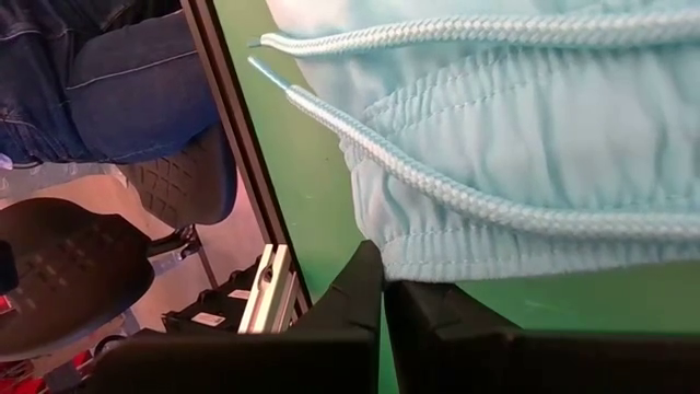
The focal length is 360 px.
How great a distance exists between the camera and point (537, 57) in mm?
78

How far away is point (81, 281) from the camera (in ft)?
1.95

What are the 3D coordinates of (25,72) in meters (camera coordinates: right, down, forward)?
(-0.453, -0.175, 0.495)

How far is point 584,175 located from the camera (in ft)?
0.26

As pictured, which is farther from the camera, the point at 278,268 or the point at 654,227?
the point at 278,268

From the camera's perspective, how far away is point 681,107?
0.238 feet

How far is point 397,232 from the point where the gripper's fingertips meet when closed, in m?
0.02

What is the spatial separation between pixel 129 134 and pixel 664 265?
60.0 cm

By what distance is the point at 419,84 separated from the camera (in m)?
0.09

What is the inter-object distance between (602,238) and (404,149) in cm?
4.8

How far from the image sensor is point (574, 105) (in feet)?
0.25

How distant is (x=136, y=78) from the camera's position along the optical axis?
0.47 m

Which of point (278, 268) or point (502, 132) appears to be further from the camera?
point (278, 268)

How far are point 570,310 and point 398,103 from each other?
0.10 metres

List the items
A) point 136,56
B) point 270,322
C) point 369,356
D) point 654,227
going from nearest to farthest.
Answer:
point 369,356
point 654,227
point 270,322
point 136,56

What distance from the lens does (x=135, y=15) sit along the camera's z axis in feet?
1.79

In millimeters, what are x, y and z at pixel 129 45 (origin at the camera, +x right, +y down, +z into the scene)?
(-300, -208, 482)

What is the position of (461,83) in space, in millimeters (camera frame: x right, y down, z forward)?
(27, -27, 84)

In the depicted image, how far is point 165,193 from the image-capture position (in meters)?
0.69

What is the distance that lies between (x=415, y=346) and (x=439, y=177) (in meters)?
0.04

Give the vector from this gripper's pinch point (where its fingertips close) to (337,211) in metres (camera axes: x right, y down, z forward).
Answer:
(-0.016, -0.012, 0.064)

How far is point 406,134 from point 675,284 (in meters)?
0.09

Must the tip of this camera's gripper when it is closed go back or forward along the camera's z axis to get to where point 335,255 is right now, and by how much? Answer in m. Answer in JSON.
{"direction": "forward", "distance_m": 0.075}

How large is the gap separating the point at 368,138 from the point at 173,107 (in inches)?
18.88

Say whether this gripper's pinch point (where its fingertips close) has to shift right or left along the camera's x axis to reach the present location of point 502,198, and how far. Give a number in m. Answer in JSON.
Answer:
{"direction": "right", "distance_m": 0.025}

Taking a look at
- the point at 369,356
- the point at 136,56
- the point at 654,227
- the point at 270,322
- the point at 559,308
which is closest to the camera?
the point at 369,356

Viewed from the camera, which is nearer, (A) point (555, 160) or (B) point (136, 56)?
(A) point (555, 160)
